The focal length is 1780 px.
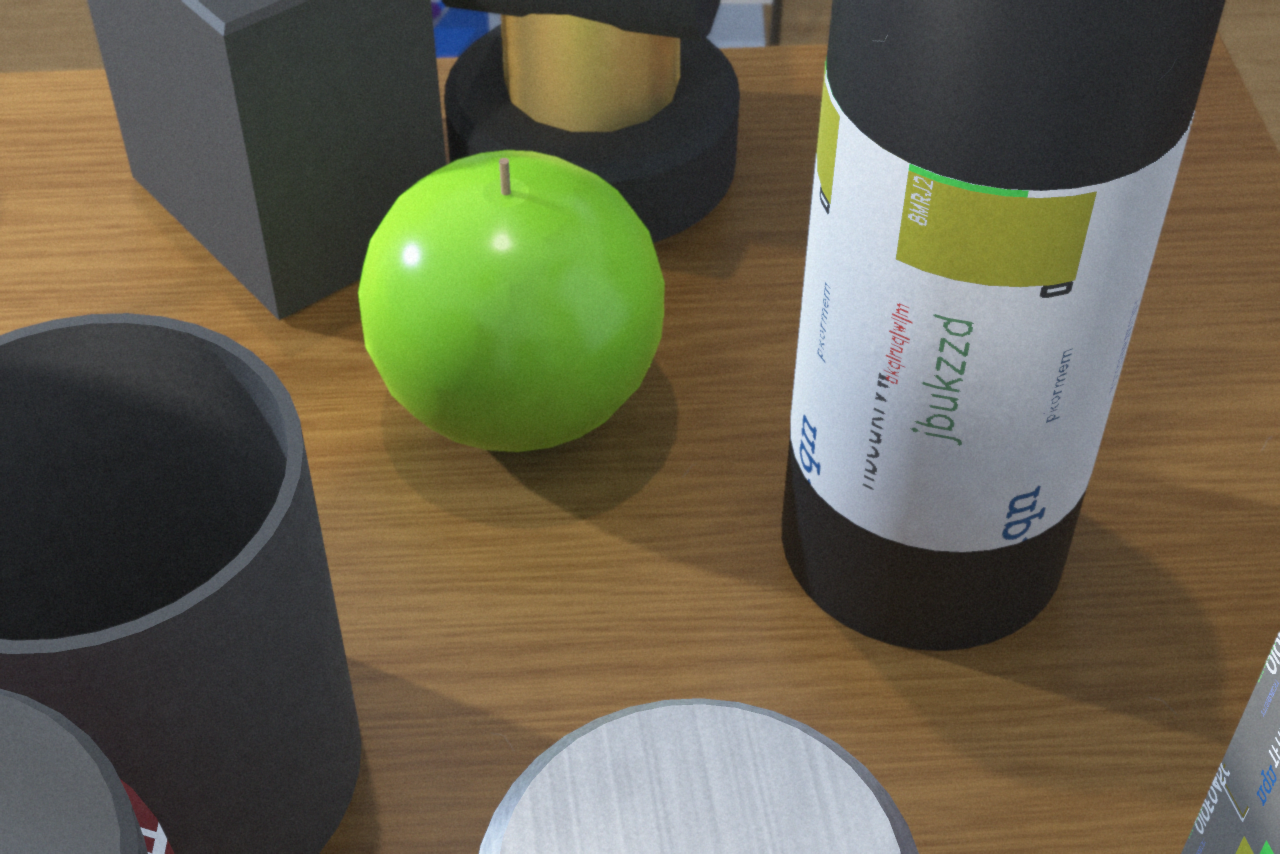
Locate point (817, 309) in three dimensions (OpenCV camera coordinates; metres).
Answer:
(0.040, -0.027, 0.403)

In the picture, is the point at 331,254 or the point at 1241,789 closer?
the point at 1241,789

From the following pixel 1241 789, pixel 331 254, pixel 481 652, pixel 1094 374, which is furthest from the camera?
pixel 331 254

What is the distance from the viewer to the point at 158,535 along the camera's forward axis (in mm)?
431

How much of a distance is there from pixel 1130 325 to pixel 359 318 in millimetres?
240

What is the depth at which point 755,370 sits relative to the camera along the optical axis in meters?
0.52

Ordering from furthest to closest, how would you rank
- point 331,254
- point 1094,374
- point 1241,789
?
point 331,254, point 1094,374, point 1241,789

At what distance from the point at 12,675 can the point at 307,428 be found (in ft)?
0.61

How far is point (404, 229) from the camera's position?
46.0 cm

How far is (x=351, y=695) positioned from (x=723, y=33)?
5.974 feet

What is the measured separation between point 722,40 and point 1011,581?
5.820ft

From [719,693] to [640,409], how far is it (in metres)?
0.10

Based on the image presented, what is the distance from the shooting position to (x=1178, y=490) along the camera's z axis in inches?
19.33

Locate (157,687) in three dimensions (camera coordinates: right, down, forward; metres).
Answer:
(-0.091, 0.049, 0.337)

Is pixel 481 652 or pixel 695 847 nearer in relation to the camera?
pixel 695 847

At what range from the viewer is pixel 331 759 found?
0.40 meters

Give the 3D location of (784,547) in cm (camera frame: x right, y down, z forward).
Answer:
(3.8, 3.2, 47.4)

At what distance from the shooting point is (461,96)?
55.5 cm

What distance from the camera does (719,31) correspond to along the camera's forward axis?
2.15 meters

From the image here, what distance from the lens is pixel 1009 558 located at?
16.91 inches

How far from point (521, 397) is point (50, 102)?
25.3 cm

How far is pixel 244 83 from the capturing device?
1.551 ft
